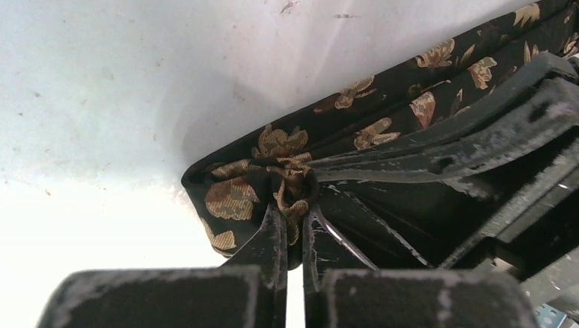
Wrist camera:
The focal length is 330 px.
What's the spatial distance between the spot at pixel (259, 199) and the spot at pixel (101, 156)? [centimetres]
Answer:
6.3 centimetres
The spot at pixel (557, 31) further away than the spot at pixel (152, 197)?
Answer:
Yes
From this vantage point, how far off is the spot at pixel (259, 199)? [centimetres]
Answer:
13.5 centimetres
